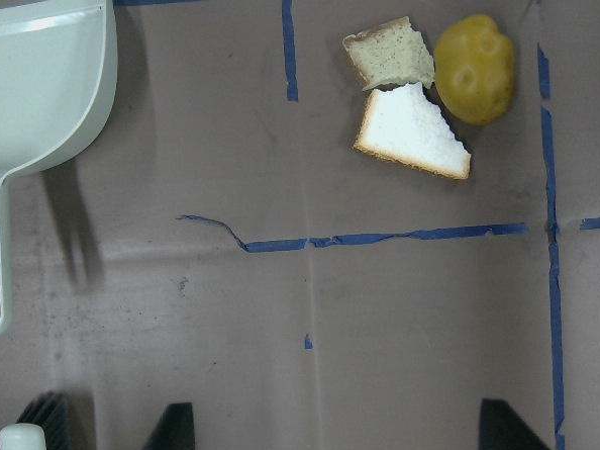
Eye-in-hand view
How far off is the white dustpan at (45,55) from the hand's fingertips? 43.8 cm.
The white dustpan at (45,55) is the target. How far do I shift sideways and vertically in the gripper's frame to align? Left 25.0 cm, up 20.1 cm.
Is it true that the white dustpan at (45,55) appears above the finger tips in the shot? Yes.
